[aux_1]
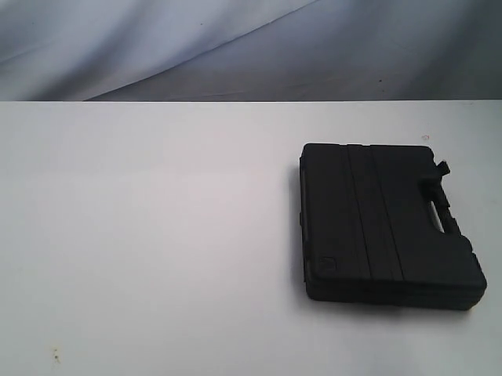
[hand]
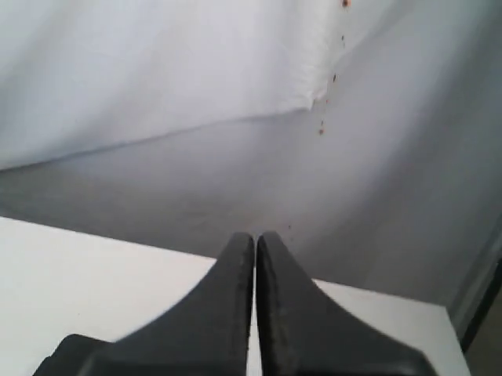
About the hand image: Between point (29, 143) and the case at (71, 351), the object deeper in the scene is point (29, 143).
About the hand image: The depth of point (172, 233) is 100.1 cm.
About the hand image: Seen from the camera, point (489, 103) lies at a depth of 76.6 cm.
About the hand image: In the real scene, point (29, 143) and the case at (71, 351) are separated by 61.3 cm, point to point.
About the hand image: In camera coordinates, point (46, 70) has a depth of 78.4 cm.
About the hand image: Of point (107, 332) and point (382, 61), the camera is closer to point (107, 332).
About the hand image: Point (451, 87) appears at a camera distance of 75.8 cm.
